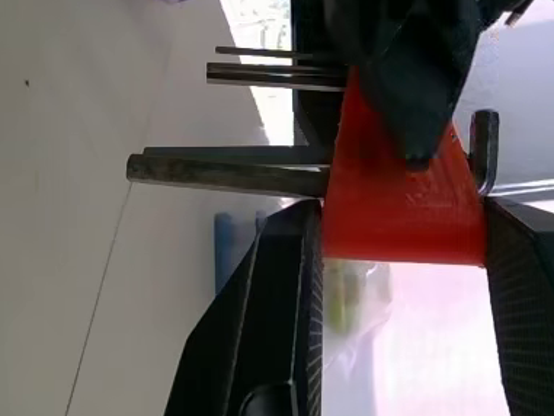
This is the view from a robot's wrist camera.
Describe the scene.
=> A black gripper is holding a red holder with several dark metal hex keys sticking out of it. Behind it are pale, plain surfaces, a bright area, and a blurry clear plastic bag with something yellow-green inside.
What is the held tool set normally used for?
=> It is used to tighten or loosen screws and bolts with hexagonal sockets.
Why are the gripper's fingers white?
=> They aren't white; they're black.
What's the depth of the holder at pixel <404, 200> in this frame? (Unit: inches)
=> 3.8
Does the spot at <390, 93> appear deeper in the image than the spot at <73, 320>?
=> Nope.
